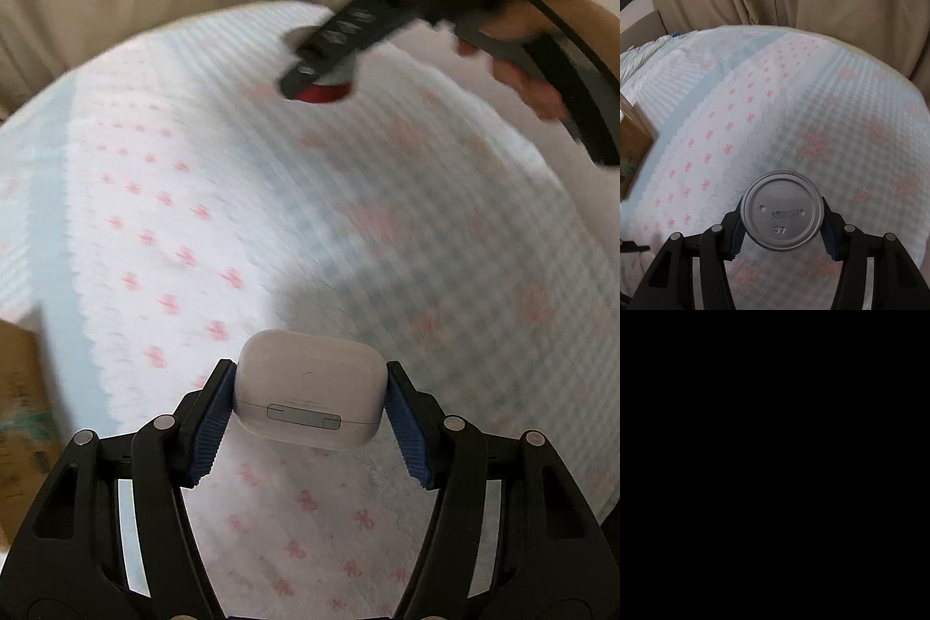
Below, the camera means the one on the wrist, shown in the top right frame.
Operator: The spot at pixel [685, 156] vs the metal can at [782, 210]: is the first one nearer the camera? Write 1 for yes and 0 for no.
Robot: 0
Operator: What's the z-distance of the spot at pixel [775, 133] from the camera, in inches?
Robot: 8.2 inches
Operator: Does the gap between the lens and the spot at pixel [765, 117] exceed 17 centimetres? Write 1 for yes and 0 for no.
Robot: 1
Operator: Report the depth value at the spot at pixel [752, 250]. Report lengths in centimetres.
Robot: 14.8 centimetres
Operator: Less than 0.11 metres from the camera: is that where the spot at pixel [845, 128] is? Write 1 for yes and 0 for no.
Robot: 0
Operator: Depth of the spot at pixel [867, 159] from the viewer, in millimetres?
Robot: 183 millimetres
